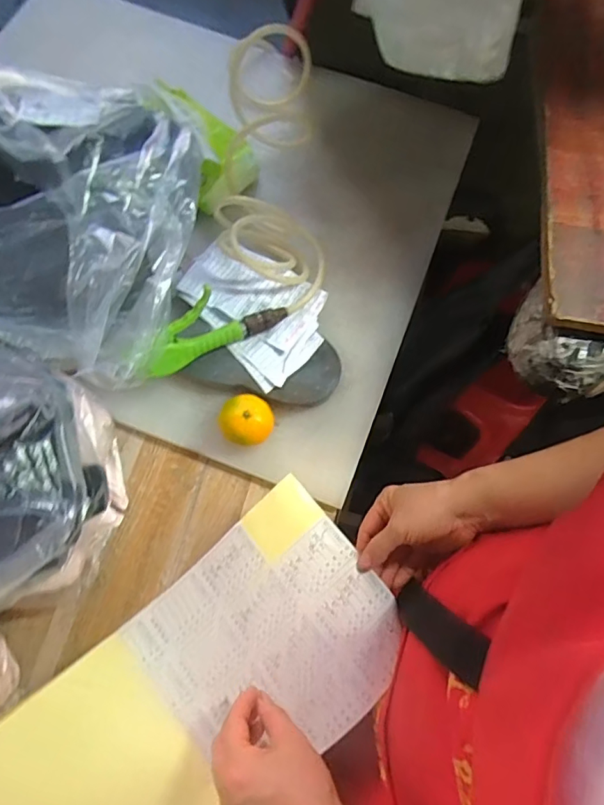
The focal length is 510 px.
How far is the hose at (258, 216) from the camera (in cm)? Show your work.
Edges: (268, 25), (288, 314)
Real span ≈ 34.3 cm
Span in the image = √((288 - 268)² + (314 - 25)²) = 290 px
Depth = focal length · real span / span in the image = 510 · 34.3 / 290 = 60.3 cm
